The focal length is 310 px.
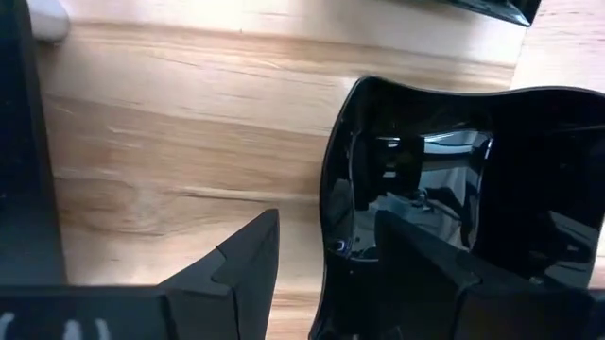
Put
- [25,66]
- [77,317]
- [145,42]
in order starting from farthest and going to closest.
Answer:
[145,42], [25,66], [77,317]

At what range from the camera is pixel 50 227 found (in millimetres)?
93

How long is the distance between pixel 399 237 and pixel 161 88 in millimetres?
92

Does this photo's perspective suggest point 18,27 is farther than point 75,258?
No

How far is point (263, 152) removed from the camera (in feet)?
0.378

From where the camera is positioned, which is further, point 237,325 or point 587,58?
point 587,58

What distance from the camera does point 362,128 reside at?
0.110 meters

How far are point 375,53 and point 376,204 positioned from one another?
5.6 centimetres

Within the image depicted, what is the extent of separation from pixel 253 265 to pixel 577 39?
138 mm

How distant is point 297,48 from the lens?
10.5 centimetres

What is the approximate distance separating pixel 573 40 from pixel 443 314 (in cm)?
11.4

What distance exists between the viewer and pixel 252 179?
118 millimetres

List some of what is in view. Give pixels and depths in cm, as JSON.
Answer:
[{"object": "glossy black wavy-edged plate", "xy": [444, 179], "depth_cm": 11.9}]

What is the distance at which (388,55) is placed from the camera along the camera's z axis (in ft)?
0.354

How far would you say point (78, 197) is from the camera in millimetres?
115

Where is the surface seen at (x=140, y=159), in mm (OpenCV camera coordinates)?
(-61, -5, 112)

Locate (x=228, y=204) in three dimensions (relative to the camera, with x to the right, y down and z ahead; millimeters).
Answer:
(-30, 13, 121)

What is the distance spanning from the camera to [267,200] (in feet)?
0.398
